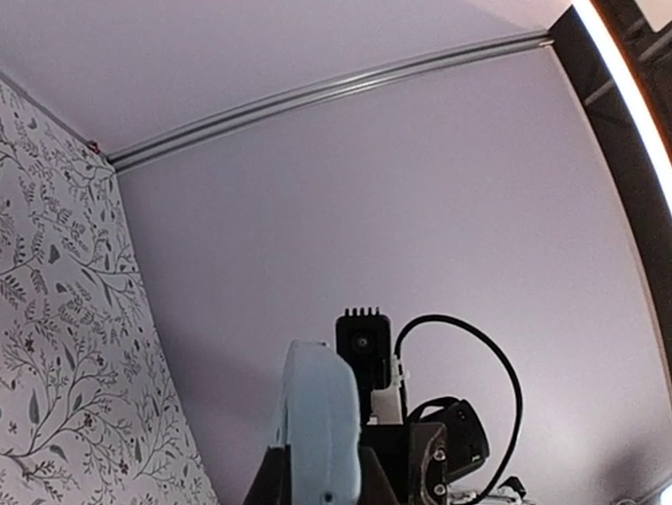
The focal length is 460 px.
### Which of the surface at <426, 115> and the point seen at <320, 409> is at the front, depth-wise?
The point seen at <320, 409>

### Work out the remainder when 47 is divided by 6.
The remainder is 5.

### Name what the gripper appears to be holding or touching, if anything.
A smooth, pale blue object

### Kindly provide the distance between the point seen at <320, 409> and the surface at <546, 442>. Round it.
~35 inches

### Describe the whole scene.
The tilted view shows plain, pale greyish-purple panels with a metallic rail between them, next to a wall with a leafy, branching pattern. At the bottom are a smooth pale blue object and some black equipment with a looping cable. A bright strip of light runs along the right side.

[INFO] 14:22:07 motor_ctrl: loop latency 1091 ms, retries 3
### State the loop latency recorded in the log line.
The loop latency recorded is 1091 ms.

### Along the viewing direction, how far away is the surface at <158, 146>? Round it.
~30 inches

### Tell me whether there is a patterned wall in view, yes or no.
Yes, there is.

